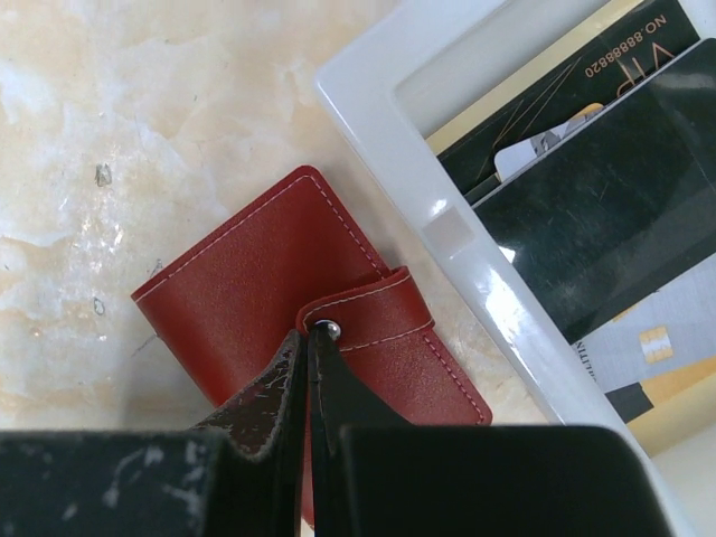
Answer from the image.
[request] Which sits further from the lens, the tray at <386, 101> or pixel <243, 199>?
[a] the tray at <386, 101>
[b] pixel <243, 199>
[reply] b
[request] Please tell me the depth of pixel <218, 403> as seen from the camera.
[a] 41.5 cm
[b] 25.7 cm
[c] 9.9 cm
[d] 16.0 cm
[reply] d
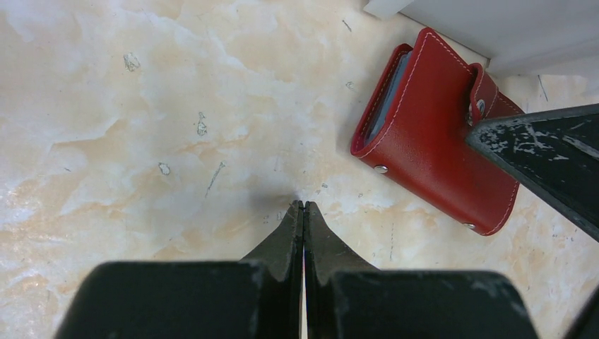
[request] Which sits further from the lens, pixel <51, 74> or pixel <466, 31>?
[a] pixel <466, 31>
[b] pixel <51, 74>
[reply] a
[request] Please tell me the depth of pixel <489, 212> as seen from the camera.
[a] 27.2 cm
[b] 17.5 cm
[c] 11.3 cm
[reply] b
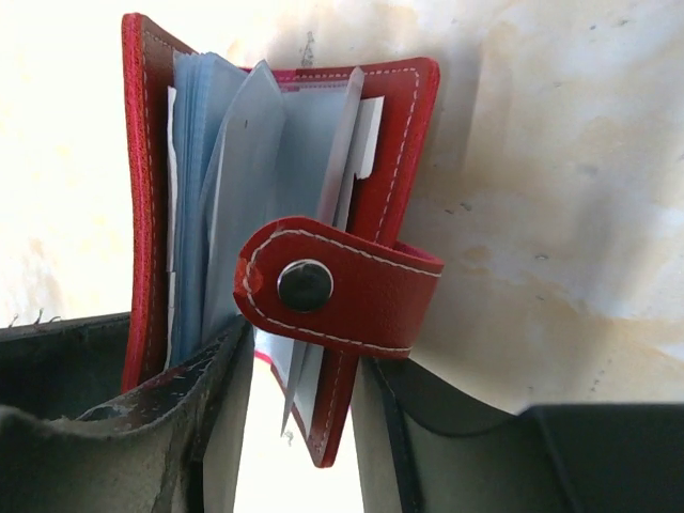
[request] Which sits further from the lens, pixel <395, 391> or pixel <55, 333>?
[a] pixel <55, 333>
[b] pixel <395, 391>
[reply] a
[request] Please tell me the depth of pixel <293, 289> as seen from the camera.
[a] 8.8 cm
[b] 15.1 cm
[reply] a
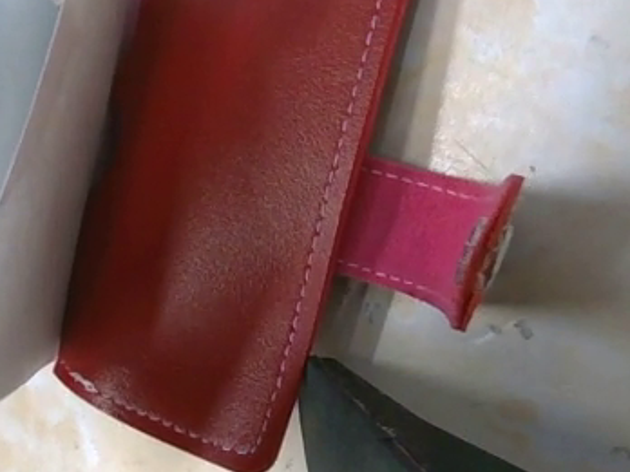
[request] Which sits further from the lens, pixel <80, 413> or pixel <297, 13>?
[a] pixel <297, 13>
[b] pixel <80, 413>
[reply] b
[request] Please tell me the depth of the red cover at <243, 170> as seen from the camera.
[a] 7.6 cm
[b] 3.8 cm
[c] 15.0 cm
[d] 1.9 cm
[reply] c
